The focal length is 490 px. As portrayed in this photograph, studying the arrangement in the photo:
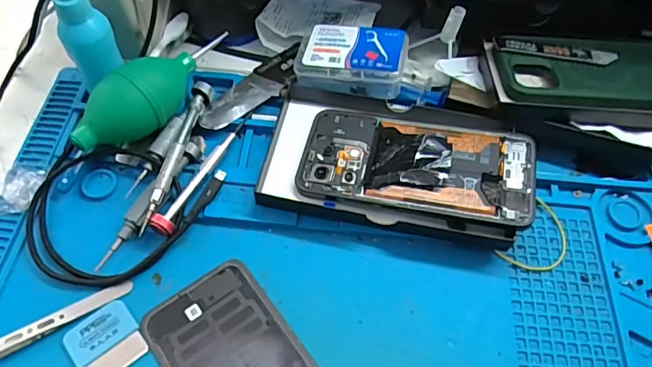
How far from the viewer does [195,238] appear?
13.25 inches

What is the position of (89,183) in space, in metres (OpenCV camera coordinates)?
(-0.171, 0.000, 0.352)

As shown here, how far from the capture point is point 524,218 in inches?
12.42

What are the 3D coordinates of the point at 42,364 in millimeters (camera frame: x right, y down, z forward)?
(-169, 108, 291)

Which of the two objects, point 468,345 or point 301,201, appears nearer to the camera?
point 468,345

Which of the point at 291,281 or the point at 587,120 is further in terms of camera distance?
the point at 587,120

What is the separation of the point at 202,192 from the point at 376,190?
122mm

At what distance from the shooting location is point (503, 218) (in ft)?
1.044

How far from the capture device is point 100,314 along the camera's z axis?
1.004 ft

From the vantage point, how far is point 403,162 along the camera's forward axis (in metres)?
0.342

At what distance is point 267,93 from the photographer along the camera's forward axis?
0.398m

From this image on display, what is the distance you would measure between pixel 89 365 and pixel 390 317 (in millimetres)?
185

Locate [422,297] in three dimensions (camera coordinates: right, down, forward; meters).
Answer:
(0.064, 0.075, 0.323)

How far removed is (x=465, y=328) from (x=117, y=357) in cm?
21.6

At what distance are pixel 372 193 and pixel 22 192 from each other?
0.821 ft

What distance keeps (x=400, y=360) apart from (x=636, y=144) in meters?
0.234

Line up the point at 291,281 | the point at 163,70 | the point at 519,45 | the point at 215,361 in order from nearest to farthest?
the point at 215,361, the point at 291,281, the point at 163,70, the point at 519,45

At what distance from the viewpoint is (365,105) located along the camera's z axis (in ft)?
1.262

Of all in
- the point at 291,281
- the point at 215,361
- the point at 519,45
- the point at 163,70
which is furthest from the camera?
the point at 519,45

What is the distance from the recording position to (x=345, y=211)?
13.35 inches

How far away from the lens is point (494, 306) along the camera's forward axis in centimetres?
32.2

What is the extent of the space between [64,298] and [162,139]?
12.4cm

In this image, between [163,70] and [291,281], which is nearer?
[291,281]
